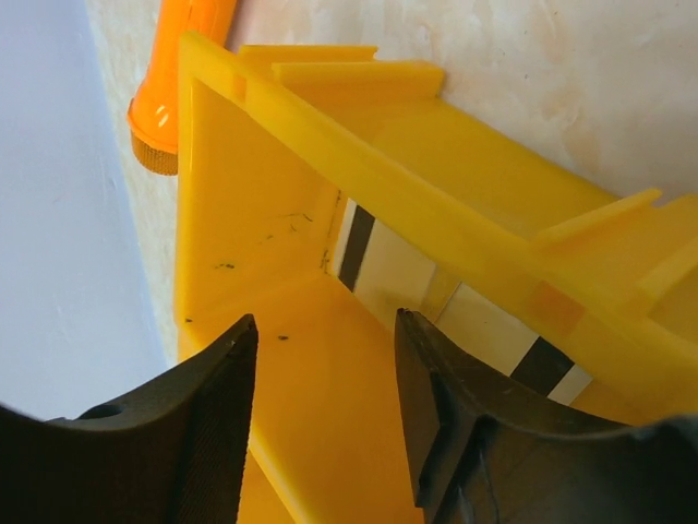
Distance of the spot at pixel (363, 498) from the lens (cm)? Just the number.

14.9

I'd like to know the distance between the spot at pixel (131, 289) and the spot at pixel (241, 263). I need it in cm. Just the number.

39.3

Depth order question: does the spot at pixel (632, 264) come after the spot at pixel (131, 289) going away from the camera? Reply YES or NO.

NO

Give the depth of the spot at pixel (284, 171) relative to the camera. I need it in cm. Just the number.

17.6

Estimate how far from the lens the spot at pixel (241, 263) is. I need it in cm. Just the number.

19.0

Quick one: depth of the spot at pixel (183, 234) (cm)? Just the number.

16.8

